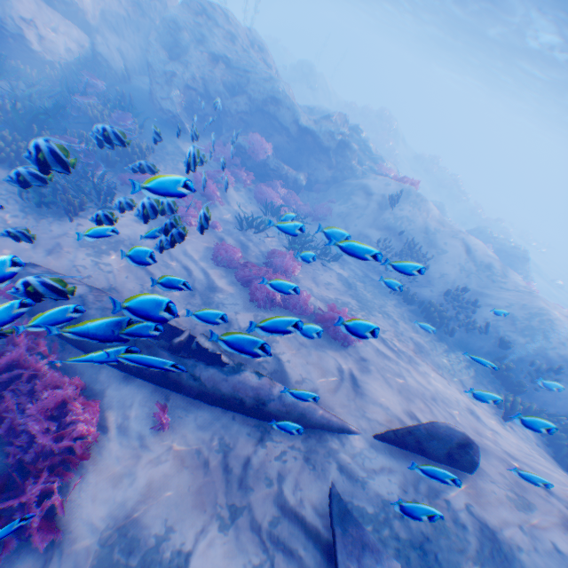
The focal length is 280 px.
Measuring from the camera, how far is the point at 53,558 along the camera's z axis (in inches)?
152

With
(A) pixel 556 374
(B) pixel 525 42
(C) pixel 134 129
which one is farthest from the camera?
(B) pixel 525 42

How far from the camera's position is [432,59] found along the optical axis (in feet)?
157

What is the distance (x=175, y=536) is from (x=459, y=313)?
12.1m

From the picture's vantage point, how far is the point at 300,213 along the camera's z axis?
14977 millimetres

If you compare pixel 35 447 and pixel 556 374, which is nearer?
pixel 35 447

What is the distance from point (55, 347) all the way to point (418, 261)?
1345cm

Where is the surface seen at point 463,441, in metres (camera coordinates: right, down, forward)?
(3.22, 2.83, 5.09)

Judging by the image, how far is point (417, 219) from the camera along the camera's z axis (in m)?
14.3

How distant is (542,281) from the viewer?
29.0m

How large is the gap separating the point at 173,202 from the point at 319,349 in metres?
5.13

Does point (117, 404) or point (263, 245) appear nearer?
point (117, 404)

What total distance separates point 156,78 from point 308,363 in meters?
14.6

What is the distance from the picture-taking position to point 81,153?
959 cm

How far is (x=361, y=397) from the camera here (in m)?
6.46

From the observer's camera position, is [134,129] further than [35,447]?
Yes

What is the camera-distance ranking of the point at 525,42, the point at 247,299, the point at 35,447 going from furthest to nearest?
1. the point at 525,42
2. the point at 247,299
3. the point at 35,447

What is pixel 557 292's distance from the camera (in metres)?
28.4

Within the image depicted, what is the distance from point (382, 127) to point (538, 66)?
1336cm

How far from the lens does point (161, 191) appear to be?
3402 mm

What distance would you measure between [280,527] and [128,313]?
4086mm

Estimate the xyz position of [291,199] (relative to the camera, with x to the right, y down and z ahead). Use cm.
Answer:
(40, -446, 1493)

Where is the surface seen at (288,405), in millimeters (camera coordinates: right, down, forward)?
(98, 2439, 5719)
